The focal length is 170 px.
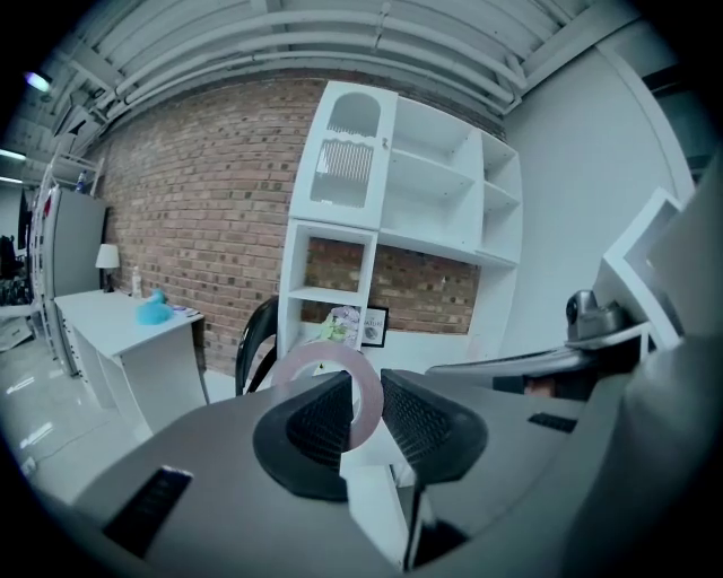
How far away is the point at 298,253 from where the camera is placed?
0.608 m

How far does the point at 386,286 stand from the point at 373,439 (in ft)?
2.270

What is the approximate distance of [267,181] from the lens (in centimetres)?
76.5

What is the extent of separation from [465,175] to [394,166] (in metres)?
0.301

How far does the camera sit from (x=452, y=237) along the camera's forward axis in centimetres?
74.8

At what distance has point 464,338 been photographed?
90.3 centimetres

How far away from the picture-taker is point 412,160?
562mm

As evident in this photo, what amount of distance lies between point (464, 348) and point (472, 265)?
50.0 cm

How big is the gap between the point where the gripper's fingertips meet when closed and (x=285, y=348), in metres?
0.568

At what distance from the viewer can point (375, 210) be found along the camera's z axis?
0.533m

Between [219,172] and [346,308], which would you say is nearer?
[346,308]

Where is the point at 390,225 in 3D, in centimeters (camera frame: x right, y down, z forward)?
(12.7, -29.6, 79.5)

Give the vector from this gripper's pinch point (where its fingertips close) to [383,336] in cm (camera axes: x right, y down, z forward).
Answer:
(8.9, 19.8, 71.5)

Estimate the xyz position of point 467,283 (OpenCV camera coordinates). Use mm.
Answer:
(631, -15, 957)

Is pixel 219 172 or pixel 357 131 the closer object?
pixel 357 131

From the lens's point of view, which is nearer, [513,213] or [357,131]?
[357,131]

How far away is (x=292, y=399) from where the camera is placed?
2.64 inches

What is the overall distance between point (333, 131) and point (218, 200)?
764 millimetres

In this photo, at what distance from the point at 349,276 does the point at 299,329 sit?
0.360m

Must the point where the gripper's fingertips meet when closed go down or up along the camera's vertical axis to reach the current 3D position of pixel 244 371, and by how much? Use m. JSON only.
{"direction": "down", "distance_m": 0.164}

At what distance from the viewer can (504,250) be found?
71.7 cm

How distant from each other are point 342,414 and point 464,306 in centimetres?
109.2

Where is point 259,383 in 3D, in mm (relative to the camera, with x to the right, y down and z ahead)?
(-322, 299, 439)

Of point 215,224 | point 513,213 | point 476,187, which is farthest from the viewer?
point 215,224

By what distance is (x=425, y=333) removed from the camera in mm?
879

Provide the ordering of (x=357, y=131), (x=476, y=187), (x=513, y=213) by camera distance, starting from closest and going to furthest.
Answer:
(x=357, y=131) < (x=476, y=187) < (x=513, y=213)

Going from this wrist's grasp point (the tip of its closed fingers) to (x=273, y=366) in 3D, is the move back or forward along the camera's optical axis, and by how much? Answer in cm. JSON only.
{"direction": "forward", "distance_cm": 41.0}
